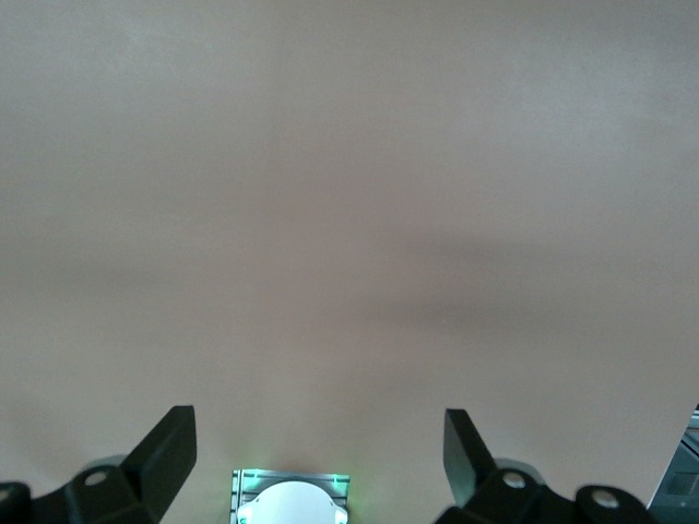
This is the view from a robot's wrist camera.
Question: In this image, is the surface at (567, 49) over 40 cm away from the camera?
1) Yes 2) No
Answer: 1

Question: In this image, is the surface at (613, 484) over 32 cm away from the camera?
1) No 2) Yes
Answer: 2

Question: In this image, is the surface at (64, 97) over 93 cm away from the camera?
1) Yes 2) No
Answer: 2

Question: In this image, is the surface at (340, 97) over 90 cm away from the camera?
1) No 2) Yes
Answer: 1

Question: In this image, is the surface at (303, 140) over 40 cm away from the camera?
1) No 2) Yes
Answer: 2

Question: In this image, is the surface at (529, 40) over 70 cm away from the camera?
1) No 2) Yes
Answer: 1

